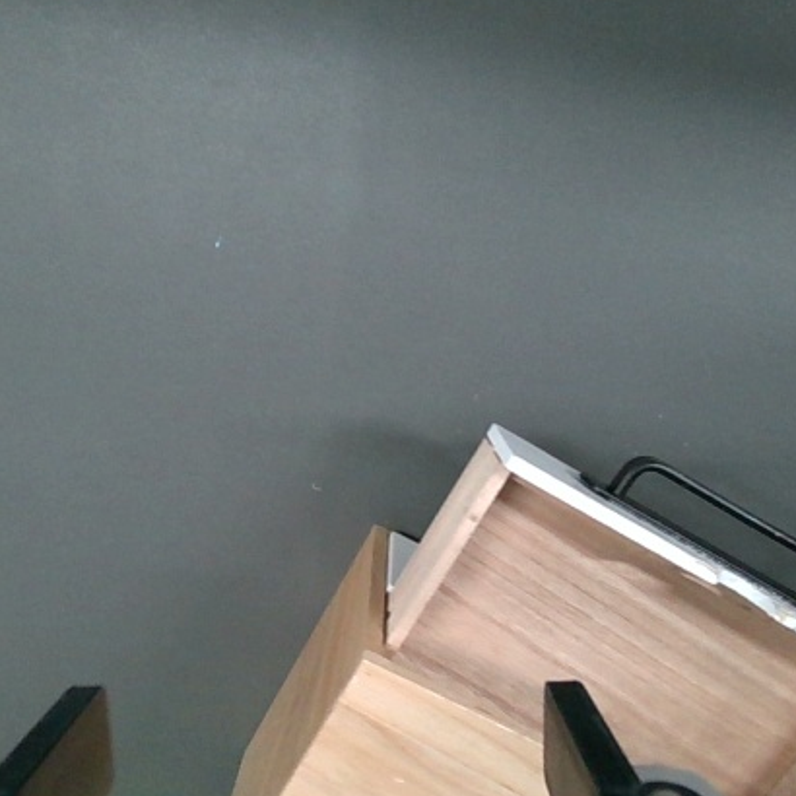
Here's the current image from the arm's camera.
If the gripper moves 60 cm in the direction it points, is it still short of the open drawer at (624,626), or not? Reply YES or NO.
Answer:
NO
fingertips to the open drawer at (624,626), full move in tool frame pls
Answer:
Move the gripper 17.4 cm right, 8.5 cm down and 33.0 cm forward.
